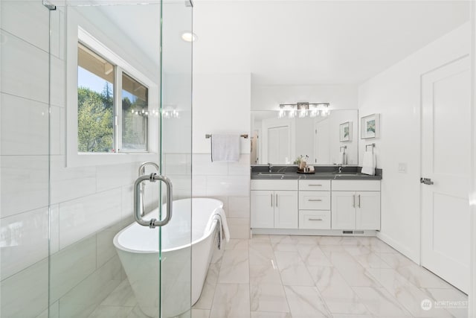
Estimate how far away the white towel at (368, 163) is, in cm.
308.4
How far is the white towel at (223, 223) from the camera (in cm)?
224.4
